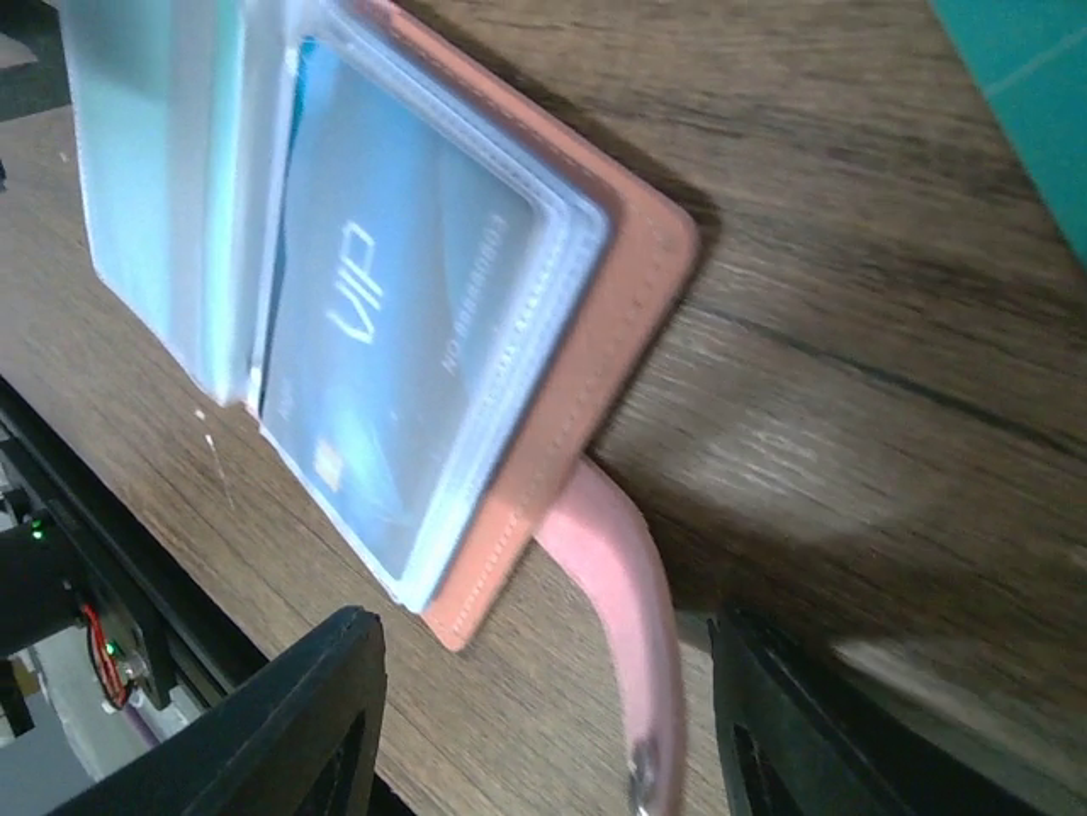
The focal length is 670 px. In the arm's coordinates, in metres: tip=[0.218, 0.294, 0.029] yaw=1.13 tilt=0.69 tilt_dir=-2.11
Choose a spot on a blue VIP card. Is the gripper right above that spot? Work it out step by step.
Blue VIP card: pixel (439, 254)
Where the gripper would land: (592, 612)
Gap right in the picture ≈ -0.028 m
Gap up in the picture ≈ 0.052 m
Picture right, in the arm's axes = (cos(yaw), sin(yaw)) = (cos(1.13), sin(1.13)) = (0.427, 0.904)
Picture up, in the arm's axes = (-sin(yaw), cos(yaw)) = (-0.904, 0.427)
Move = gap right × picture right + gap up × picture up = -0.028 × (0.427, 0.904) + 0.052 × (-0.904, 0.427) = (-0.059, -0.003) m
Goal = tip + move = (0.218, 0.294) + (-0.059, -0.003) = (0.159, 0.291) m
Length of the move = √((-0.059)² + (-0.003)²) = 0.059 m
Lined up (within 0.02 m)? 0.059 ≥ 0.02, so no
